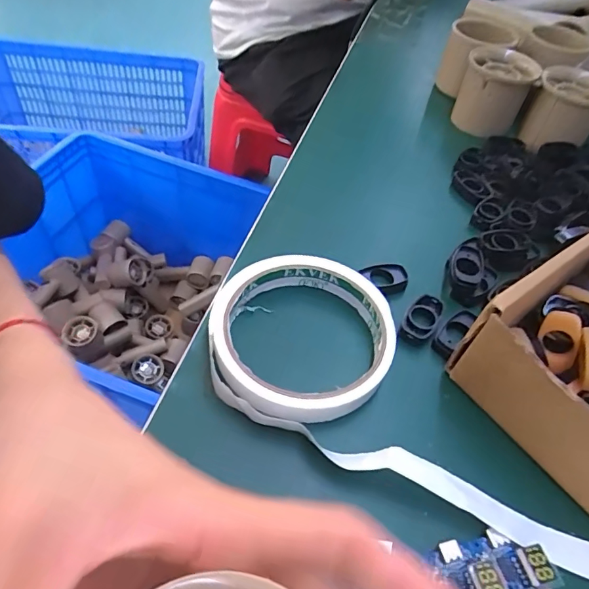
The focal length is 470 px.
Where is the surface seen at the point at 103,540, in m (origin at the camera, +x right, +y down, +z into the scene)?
(-0.048, 0.062, 0.118)

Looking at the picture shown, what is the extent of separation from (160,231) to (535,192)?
0.876m

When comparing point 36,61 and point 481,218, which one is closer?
point 481,218

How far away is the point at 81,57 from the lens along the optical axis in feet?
3.923

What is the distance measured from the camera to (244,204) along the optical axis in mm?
937

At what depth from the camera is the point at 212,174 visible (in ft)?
2.969

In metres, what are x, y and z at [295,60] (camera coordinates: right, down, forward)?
(0.002, -0.377, 0.752)

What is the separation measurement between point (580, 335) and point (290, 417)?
149 millimetres

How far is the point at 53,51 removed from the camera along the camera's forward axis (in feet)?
3.883

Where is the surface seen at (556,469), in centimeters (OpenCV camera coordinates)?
(11.5, 7.7, 20.6)

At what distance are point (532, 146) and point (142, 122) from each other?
1.185 metres

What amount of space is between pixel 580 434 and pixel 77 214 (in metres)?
1.052

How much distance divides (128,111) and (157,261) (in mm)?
500

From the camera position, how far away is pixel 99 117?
1300mm

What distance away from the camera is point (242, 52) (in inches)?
31.85

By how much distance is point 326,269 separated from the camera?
261 mm

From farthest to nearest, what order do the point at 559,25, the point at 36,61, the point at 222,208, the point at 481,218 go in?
the point at 36,61 > the point at 222,208 > the point at 559,25 > the point at 481,218

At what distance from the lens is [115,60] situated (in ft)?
3.952

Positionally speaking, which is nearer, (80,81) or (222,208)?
(222,208)

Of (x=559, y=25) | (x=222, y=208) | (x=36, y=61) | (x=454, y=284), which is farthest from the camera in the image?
(x=36, y=61)

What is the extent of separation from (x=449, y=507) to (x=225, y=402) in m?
0.106

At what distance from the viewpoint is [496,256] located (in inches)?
11.32

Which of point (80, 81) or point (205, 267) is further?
point (80, 81)
